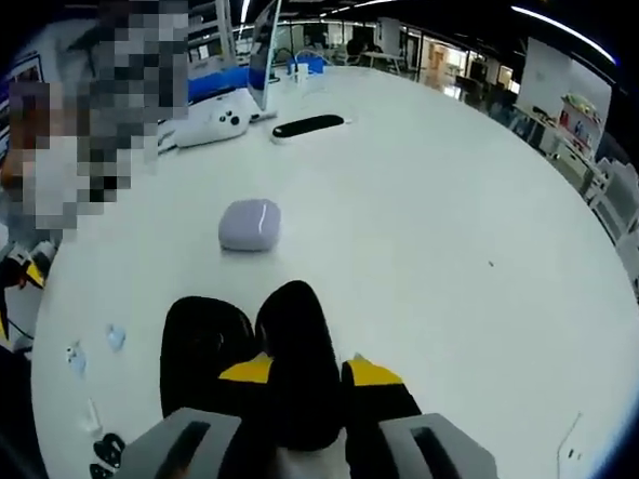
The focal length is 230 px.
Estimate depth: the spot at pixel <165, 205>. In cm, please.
Maybe 23.0 cm.
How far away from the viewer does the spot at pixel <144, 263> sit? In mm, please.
That's 175 mm.
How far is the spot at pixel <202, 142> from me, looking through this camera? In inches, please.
Somewhere near 12.7 in.
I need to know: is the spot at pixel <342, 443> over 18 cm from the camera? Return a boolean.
false
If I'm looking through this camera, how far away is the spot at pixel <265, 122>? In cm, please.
Depth: 37.5 cm.
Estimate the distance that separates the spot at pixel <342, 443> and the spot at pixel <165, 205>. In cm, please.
Roughly 29.1 cm.
